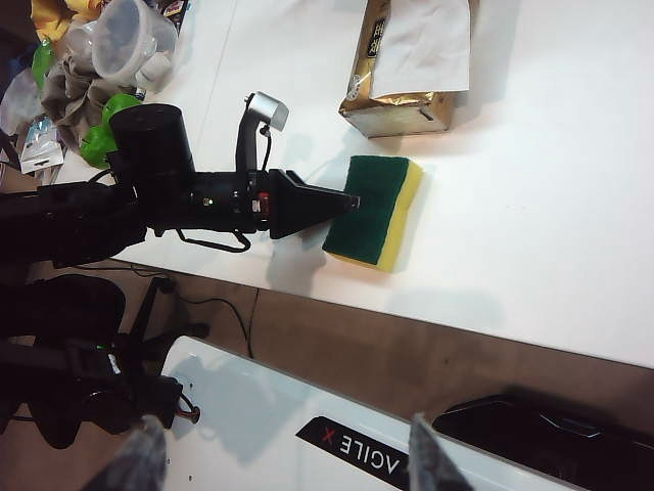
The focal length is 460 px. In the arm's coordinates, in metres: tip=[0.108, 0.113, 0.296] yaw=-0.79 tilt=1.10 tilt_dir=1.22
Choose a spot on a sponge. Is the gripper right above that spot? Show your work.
Sponge: pixel (377, 210)
Where the gripper would land: (609, 438)
Gap right in the picture ≈ -0.148 m
Gap up in the picture ≈ 0.189 m
Picture right, in the arm's axes = (cos(yaw), sin(yaw)) = (cos(-0.79), sin(-0.79)) = (0.704, -0.710)
Picture up, in the arm's axes = (-sin(yaw), cos(yaw)) = (0.710, 0.704)
Move = gap right × picture right + gap up × picture up = -0.148 × (0.704, -0.710) + 0.189 × (0.710, 0.704) = (0.030, 0.238) m
Goal = tip + move = (0.108, 0.113) + (0.030, 0.238) = (0.138, 0.351) m
Length of the move = √(0.030² + 0.238²) = 0.240 m
Lined up (within 0.02 m)? 0.240 ≥ 0.02, so no
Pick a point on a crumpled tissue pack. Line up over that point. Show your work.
Crumpled tissue pack: pixel (404, 72)
Where the gripper would land: (609, 438)
Gap right in the picture ≈ -0.093 m
Gap up in the picture ≈ 0.294 m
Picture right, in the arm's axes = (cos(yaw), sin(yaw)) = (cos(-0.79), sin(-0.79)) = (0.704, -0.710)
Picture up, in the arm's axes = (-sin(yaw), cos(yaw)) = (0.710, 0.704)
Move = gap right × picture right + gap up × picture up = -0.093 × (0.704, -0.710) + 0.294 × (0.710, 0.704) = (0.143, 0.273) m
Goal = tip + move = (0.108, 0.113) + (0.143, 0.273) = (0.251, 0.386) m
Length of the move = √(0.143² + 0.273²) = 0.308 m
Lined up before the move (within 0.02 m)? 0.308 ≥ 0.02, so no
